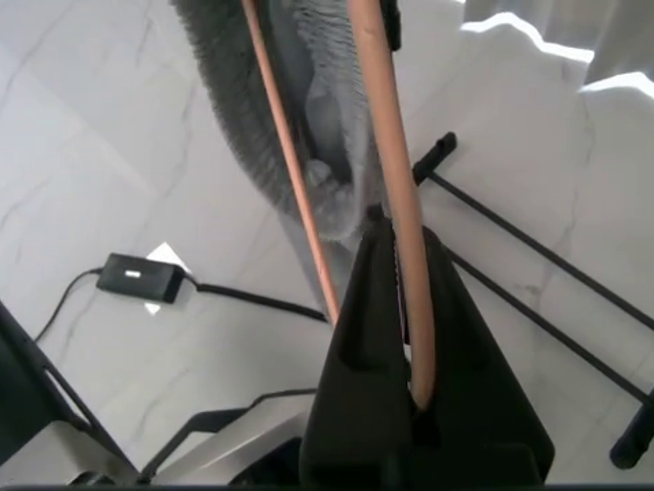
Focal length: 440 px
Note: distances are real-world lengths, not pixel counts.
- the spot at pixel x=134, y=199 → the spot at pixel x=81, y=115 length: 0.46 metres.
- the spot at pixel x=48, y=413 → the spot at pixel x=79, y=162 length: 1.30 metres.
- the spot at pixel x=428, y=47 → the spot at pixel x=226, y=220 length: 0.80 metres.
